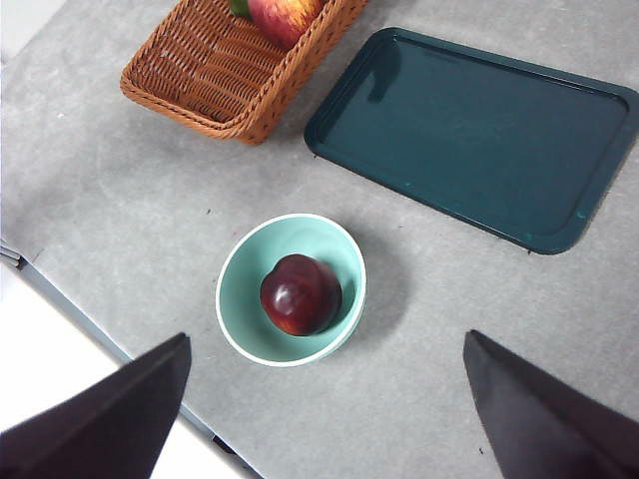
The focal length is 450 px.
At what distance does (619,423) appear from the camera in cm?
7.6

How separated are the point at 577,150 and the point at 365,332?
0.228 metres

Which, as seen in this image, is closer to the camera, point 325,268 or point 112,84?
point 325,268

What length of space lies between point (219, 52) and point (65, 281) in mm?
312

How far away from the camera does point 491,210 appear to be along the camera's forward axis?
0.369 meters

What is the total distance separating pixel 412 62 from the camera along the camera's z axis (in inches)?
17.92

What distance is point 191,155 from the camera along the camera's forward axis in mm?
499

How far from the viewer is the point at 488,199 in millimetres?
374

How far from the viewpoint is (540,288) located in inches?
13.29

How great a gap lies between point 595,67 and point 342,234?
0.270 meters

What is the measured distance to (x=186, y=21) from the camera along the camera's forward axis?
0.517 m

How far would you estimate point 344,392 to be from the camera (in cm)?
34.9

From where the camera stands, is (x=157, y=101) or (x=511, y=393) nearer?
(x=511, y=393)

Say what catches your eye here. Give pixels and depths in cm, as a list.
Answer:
- dark green tray (479, 131): 40.2 cm
- bowl (241, 319): 37.1 cm

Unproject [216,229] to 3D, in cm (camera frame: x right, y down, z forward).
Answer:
(-11.1, -0.9, 44.9)

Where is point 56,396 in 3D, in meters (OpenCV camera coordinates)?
(-0.253, 0.148, 0.422)

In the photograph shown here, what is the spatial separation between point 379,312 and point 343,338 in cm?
4.7

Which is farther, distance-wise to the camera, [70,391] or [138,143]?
[138,143]
